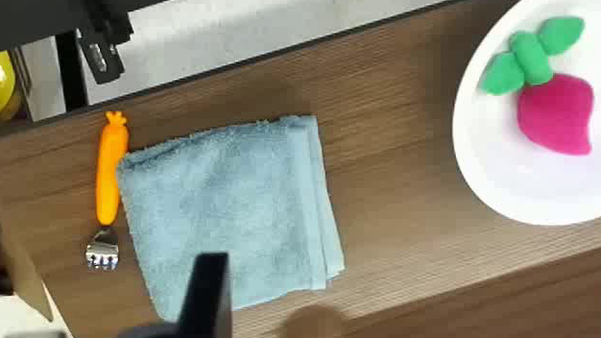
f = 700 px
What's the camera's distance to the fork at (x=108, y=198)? It's 554 millimeters away.
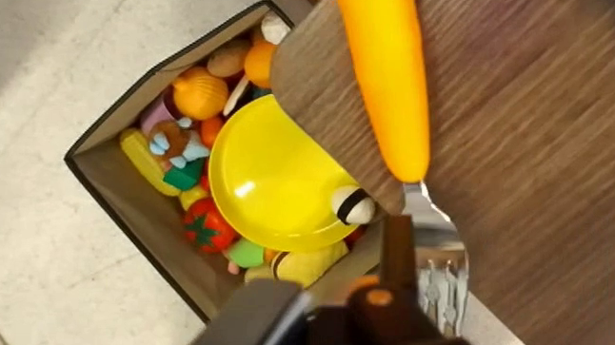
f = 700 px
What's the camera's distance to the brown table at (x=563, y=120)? It's 210 millimeters away.
